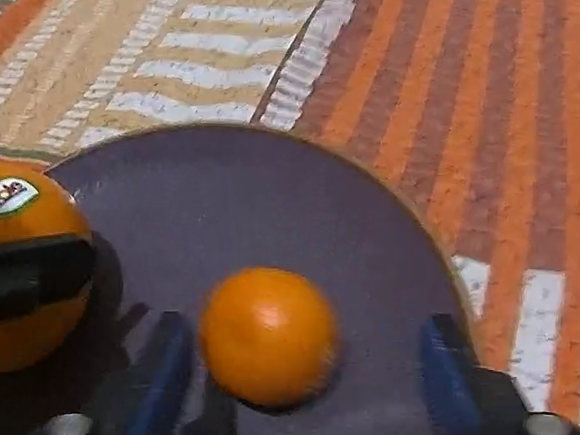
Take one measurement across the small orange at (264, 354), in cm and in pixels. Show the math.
Physical span ≈ 3.7 cm
Endpoints: (254, 407), (282, 269)
Span in pixels = √((282 - 254)² + (407 - 269)²) = 141 px
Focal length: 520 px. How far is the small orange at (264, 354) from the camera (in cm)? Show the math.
Distance from the camera = focal length × physical span / span in pixels = 520 × 3.7 / 141 = 13.6 cm
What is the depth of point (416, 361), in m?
0.123
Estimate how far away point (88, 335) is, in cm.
15.2
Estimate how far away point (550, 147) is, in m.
0.187
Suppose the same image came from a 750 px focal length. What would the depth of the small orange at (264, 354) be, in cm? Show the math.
Distance from the camera = focal length × physical span / span in pixels = 750 × 3.7 / 141 = 19.7 cm
